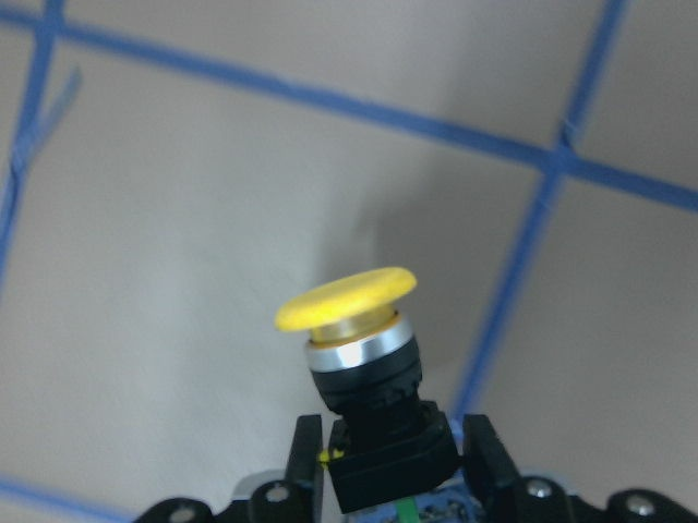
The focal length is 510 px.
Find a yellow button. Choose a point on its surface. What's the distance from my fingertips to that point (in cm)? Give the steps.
Where the fingertips would meet: at (391, 444), depth ≈ 16.0 cm
Yellow button: at (350, 296), depth ≈ 15.0 cm
Forward = object depth − fingertip depth = 15.0 − 16.0 = -1.0 cm
Right of the fingertips ≈ -1.3 cm
Down from the fingertips ≈ -4.8 cm
Total distance = √(forward² + right² + down²) = √((-1.0)² + (-1.3)² + (-4.8)²) = 5.1 cm
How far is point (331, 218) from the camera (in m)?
0.259
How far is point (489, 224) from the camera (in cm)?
25.8
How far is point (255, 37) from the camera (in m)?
0.247
